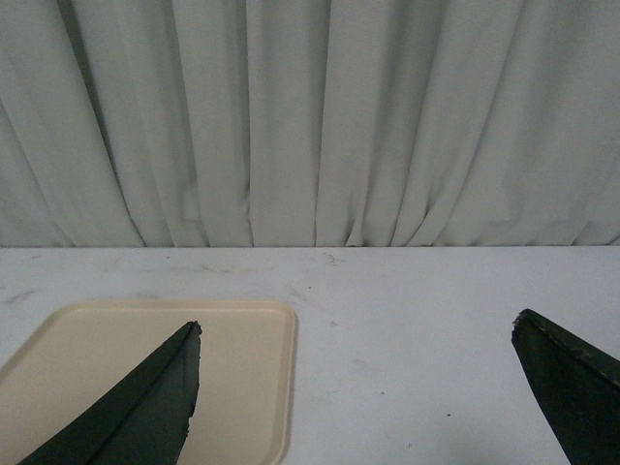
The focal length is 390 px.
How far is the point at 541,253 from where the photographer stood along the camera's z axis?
597 mm

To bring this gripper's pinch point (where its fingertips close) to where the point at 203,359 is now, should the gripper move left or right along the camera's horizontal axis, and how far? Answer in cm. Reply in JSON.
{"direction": "left", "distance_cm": 12.4}

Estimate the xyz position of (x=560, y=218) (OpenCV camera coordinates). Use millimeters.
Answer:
(374, -28, 574)

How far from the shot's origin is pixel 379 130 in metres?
0.491

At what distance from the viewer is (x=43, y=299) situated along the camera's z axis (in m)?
0.513

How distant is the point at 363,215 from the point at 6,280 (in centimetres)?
52.6

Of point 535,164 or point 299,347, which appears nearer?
point 299,347

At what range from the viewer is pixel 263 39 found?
1.390 feet

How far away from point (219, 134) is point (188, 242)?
0.200m

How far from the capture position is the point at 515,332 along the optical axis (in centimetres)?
9.9

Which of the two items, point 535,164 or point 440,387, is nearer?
point 440,387

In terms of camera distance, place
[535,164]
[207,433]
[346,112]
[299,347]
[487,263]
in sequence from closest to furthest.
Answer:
1. [207,433]
2. [299,347]
3. [346,112]
4. [535,164]
5. [487,263]

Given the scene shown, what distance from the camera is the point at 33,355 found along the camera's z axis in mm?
425

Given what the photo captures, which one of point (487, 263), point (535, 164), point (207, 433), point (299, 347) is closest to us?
point (207, 433)

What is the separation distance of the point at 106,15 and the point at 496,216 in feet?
1.853

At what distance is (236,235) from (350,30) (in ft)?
1.078

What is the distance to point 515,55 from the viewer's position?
443 millimetres

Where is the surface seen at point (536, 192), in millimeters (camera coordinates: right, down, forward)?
(321, -64, 546)

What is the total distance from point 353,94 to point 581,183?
1.158ft

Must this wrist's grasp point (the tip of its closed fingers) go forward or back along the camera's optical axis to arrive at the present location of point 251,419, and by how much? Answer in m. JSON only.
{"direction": "forward", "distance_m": 0.252}

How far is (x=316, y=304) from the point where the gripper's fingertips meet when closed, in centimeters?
40.2

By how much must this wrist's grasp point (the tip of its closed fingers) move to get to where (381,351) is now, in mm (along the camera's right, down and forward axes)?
(70, 104, 326)

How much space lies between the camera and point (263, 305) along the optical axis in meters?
0.488

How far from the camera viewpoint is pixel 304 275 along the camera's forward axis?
0.552 metres

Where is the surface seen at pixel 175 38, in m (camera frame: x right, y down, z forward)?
(-0.155, -0.229, 0.441)

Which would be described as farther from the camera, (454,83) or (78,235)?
(78,235)

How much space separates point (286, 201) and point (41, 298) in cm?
35.7
